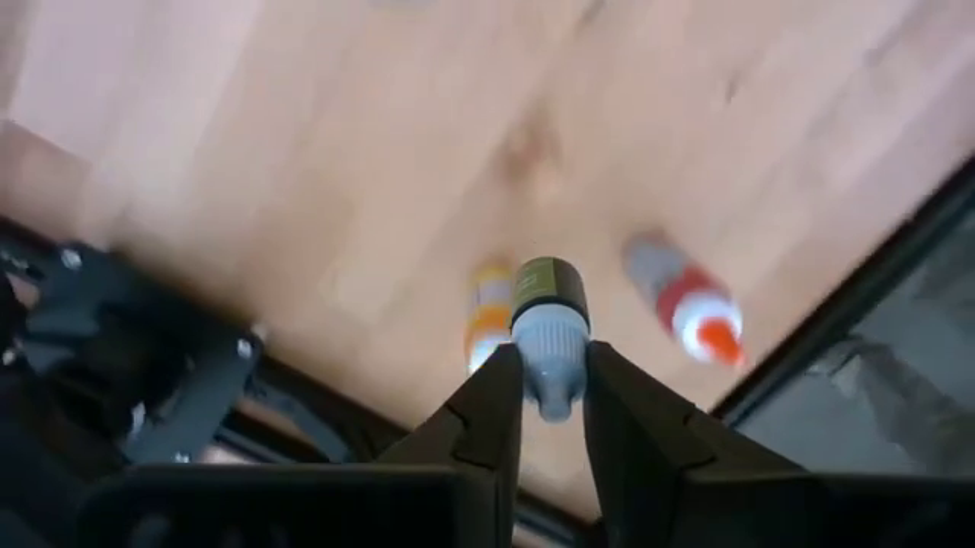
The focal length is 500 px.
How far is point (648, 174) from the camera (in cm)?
28.9
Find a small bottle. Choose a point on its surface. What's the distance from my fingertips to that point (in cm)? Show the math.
Where the fingertips would meet: pixel (537, 365), depth ≈ 11.0 cm
Small bottle: pixel (698, 312), depth ≈ 22.0 cm
Ahead = object depth − fingertip depth = 22.0 − 11.0 = 11.0 cm
Right of the fingertips ≈ 8.2 cm
Down from the fingertips ≈ -0.4 cm
Straight-line distance = √(ahead² + right² + down²) = √(11.0² + 8.2² + (-0.4)²) = 13.7 cm
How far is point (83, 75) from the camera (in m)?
0.264
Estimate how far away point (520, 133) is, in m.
0.279
